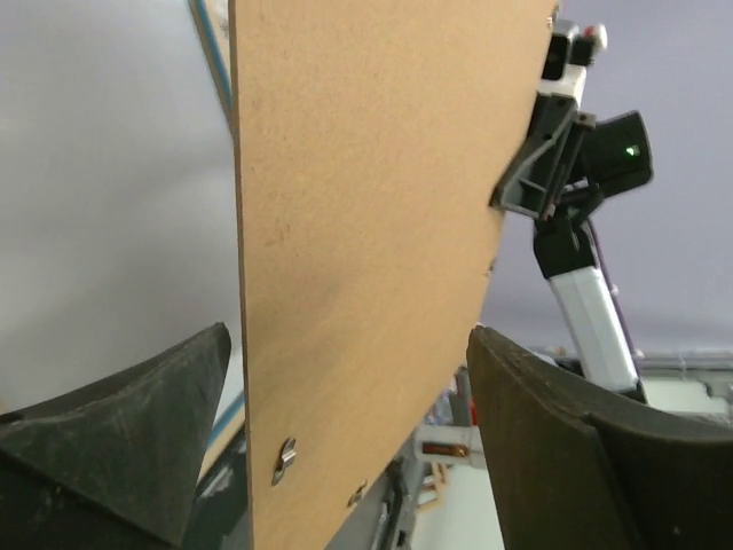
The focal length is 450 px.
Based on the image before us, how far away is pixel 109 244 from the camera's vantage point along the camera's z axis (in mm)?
332

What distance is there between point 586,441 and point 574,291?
0.471 metres

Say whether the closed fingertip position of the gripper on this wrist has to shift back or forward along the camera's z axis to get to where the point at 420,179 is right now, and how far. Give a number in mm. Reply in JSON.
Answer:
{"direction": "forward", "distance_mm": 56}

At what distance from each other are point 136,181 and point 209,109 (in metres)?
0.123

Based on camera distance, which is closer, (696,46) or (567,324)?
(567,324)

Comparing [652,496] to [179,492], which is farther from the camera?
[179,492]

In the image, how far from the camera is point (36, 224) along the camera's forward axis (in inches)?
11.18

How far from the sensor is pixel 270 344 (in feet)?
0.464

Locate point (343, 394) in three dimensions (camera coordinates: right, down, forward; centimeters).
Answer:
(-1.2, 5.3, 20.7)

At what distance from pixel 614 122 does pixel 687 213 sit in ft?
1.429

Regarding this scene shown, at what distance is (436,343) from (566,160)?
19.5cm

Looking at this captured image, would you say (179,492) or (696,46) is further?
(696,46)

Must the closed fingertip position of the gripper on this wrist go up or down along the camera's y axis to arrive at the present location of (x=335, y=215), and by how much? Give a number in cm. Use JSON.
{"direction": "up", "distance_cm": 4.0}

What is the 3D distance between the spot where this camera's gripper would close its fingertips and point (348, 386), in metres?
0.068

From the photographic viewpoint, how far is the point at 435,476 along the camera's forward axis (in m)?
1.559

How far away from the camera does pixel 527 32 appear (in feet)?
0.911

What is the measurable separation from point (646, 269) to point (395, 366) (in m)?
0.712

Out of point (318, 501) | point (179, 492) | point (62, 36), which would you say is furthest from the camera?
point (62, 36)

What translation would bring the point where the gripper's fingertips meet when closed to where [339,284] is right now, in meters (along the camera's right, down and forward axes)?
(-0.005, -0.017, 0.020)

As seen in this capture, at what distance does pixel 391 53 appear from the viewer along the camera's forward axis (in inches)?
5.86

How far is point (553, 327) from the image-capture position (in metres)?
0.887

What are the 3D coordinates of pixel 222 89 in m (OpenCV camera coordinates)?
(-0.149, -0.193, 0.452)

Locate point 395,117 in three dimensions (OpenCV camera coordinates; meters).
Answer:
(0.010, -0.060, 0.166)

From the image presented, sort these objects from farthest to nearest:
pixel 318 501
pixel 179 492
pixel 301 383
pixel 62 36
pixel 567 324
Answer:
1. pixel 567 324
2. pixel 62 36
3. pixel 318 501
4. pixel 301 383
5. pixel 179 492

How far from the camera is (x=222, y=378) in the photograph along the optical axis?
5.58 inches

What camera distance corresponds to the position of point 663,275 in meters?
0.783
